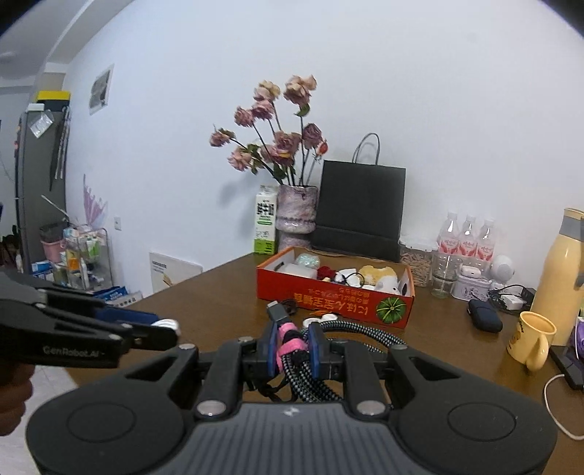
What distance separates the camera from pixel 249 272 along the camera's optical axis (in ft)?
2.42

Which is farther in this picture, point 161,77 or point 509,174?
point 161,77

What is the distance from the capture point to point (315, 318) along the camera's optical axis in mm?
518

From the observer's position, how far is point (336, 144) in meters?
0.81

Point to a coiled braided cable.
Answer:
[310,380]

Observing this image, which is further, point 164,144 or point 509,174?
point 164,144

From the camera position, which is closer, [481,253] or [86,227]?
[481,253]

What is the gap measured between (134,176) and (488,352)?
1.69 metres

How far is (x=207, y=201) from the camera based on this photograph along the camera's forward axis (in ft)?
3.62

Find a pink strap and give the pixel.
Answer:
(290, 345)

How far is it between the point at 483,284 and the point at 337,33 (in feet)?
3.09

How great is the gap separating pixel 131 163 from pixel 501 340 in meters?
1.77

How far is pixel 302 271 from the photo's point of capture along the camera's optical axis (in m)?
0.65

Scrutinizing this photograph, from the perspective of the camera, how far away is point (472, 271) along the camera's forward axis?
2.044 feet

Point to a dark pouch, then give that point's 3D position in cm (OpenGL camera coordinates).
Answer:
[485,316], at (42.7, -11.7, -48.3)

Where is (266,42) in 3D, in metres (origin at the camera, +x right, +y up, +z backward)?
(-0.103, 0.868, -0.806)

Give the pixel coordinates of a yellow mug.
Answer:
(533, 340)

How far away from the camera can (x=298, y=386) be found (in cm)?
10.3

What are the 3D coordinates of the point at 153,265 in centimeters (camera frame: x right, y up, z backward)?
(-77.0, -1.1, -136.5)

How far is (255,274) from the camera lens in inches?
28.54

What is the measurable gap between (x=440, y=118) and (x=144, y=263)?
5.168 ft
